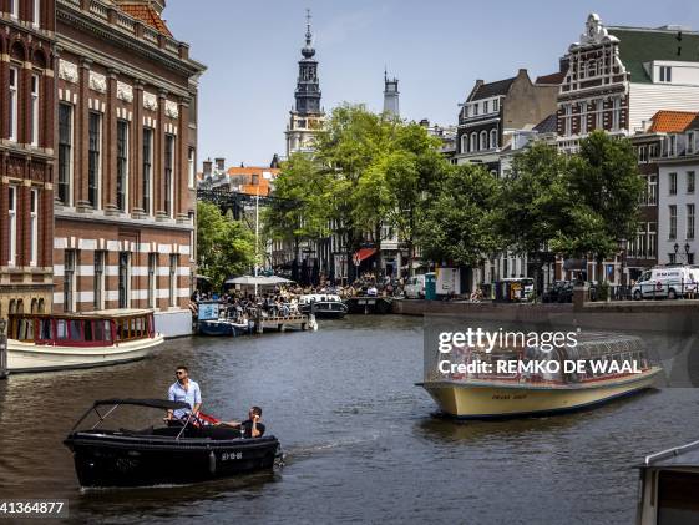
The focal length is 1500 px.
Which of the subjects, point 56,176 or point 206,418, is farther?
point 56,176

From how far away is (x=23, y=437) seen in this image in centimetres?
4056

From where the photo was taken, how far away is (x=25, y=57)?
61519mm

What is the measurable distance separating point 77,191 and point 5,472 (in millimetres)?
36901

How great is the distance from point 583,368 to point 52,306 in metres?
27.1

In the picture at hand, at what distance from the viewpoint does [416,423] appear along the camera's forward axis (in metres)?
46.3

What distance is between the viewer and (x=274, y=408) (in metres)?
50.0

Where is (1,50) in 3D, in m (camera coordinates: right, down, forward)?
(-13.76, -8.39, 59.27)

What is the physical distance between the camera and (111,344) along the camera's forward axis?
61568 mm

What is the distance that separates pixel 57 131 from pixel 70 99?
2.07m

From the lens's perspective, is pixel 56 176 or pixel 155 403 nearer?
pixel 155 403

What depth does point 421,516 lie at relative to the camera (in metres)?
31.8

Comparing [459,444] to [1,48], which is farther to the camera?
[1,48]

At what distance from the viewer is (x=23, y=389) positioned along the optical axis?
169 ft

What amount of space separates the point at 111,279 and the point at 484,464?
40282mm

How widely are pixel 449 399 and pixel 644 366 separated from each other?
42.7 feet

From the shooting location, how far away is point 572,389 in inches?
1932

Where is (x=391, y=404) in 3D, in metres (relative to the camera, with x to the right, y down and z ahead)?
(1.46, 4.91, 51.65)

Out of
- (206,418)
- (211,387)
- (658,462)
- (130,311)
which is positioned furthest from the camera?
(130,311)

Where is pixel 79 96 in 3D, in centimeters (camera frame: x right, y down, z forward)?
(-1277, -782, 7067)

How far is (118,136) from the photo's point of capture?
76.7m

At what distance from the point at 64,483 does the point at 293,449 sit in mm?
8082

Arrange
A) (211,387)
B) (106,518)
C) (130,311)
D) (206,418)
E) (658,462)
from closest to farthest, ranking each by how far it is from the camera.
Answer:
(658,462), (106,518), (206,418), (211,387), (130,311)
